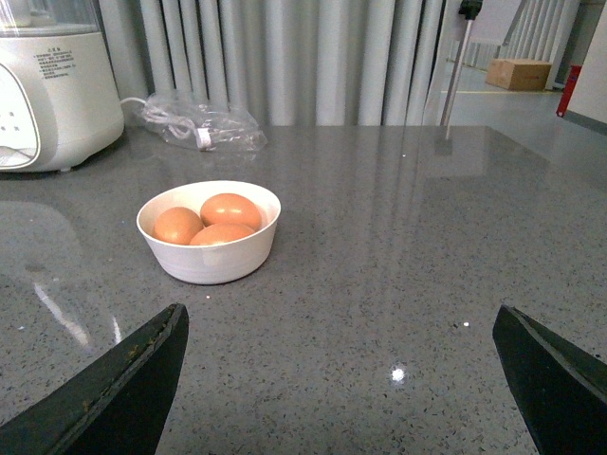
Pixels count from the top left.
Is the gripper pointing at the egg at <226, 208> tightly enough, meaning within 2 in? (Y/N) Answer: N
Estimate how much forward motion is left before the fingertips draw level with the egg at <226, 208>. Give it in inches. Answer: The egg at <226, 208>: 9.1 in.
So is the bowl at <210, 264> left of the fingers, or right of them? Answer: It's left for the bowl at <210, 264>.
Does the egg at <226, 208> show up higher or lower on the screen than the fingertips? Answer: The egg at <226, 208> is higher in the image.
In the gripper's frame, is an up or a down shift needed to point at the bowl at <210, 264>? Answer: It's down in the gripper's frame.
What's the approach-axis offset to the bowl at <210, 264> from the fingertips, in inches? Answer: 6.4 in more.
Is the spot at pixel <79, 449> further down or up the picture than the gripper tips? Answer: The spot at pixel <79, 449> is further down in the picture.
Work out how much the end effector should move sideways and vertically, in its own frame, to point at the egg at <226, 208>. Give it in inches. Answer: Move the gripper 3.1 in to the left and 3.3 in down.
